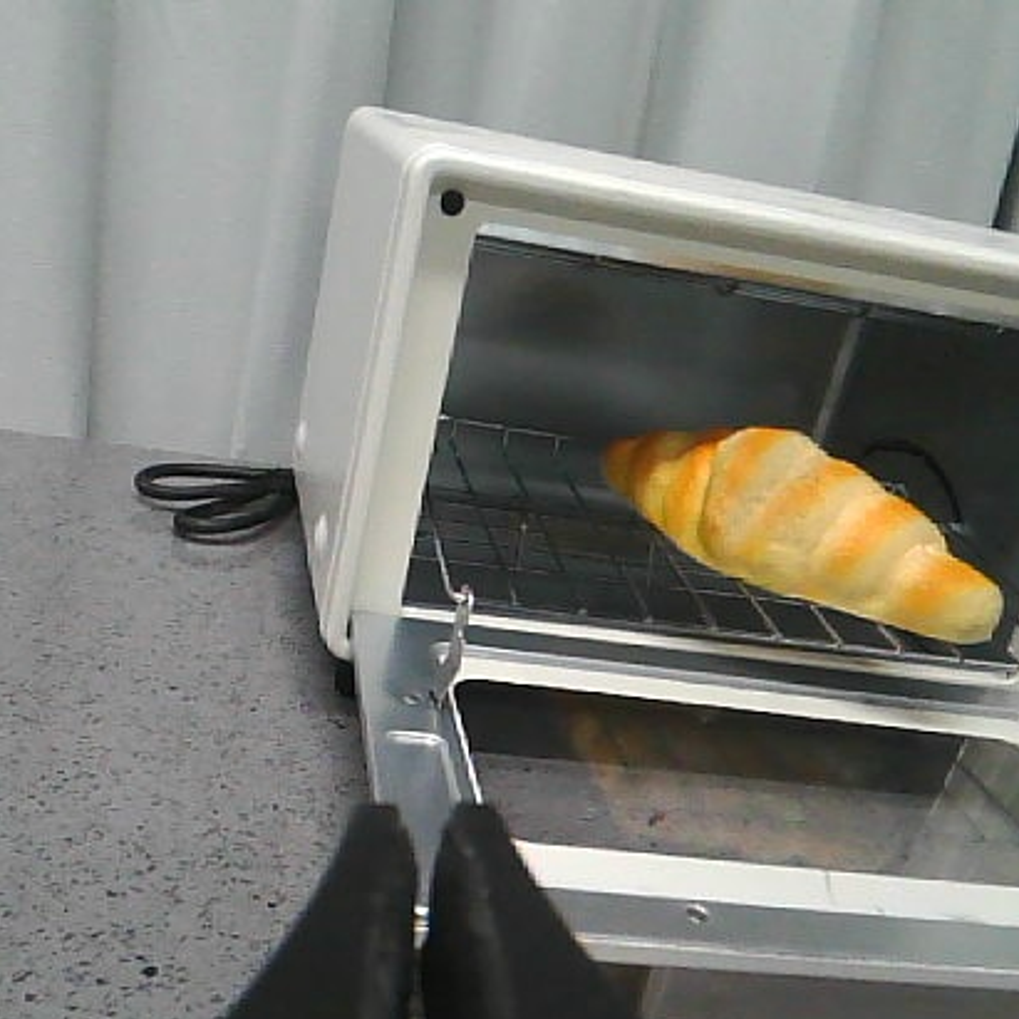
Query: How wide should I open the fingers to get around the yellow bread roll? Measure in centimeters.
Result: The yellow bread roll: about 5.4 centimeters.
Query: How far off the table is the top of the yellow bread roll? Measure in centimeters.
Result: It reaches 12.1 centimeters.
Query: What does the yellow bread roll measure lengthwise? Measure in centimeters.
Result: Approximately 15.5 centimeters.
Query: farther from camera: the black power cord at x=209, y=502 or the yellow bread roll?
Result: Probably the black power cord.
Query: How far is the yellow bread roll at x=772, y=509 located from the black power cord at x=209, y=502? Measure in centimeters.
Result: About 28.7 centimeters, straight-line.
